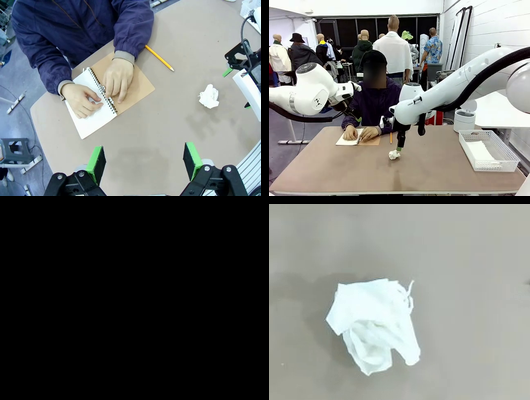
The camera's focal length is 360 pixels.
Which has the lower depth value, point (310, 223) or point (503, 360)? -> point (310, 223)
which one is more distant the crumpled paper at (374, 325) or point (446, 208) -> point (446, 208)
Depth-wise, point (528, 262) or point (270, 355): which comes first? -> point (270, 355)
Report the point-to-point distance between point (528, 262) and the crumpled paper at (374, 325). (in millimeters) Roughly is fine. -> 143
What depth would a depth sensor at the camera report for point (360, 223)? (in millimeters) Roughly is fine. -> 236
